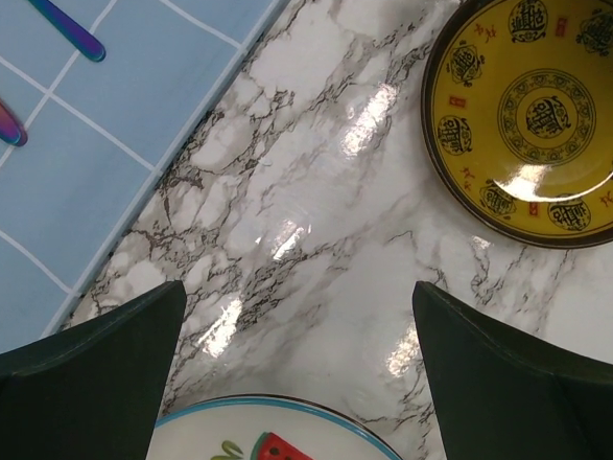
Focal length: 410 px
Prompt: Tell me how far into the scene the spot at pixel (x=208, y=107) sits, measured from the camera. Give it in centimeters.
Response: The spot at pixel (x=208, y=107) sits about 23.3 centimeters away.

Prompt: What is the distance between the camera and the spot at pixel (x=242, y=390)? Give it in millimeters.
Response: The camera is 232 millimeters from the spot at pixel (x=242, y=390).

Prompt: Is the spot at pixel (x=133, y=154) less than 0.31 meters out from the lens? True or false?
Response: True

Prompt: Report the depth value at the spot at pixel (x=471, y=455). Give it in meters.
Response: Around 0.095 meters.

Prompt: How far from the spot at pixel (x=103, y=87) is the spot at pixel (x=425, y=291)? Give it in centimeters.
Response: I get 21.3 centimeters.

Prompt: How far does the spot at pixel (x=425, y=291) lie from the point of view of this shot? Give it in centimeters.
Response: It's about 13.6 centimeters away.

